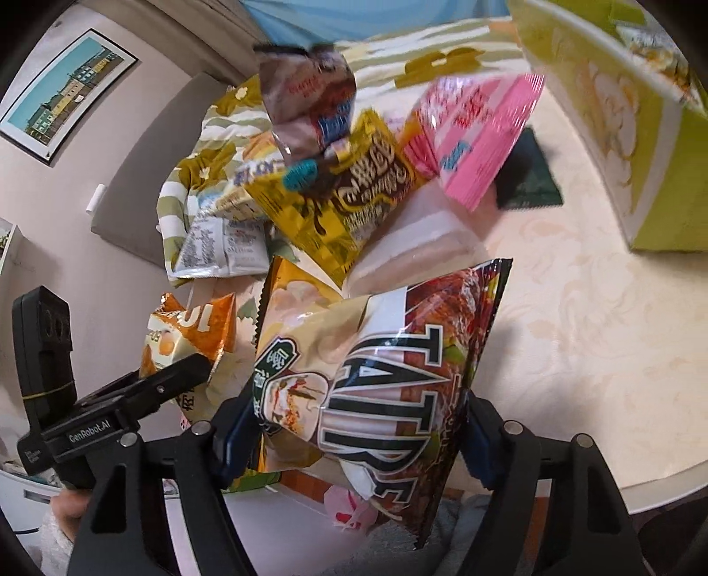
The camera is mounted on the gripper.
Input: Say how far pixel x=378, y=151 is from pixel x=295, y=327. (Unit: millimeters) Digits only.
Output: 118
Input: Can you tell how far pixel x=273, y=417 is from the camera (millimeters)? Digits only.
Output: 80
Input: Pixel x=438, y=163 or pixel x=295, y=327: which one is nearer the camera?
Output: pixel x=295, y=327
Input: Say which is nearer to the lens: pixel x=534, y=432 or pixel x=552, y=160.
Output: pixel x=534, y=432
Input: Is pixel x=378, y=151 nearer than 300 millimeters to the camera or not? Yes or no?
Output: Yes.
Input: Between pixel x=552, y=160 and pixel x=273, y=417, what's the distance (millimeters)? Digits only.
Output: 227
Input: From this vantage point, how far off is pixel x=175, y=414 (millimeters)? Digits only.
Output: 1025
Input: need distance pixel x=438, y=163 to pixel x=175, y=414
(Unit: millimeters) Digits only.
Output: 1426
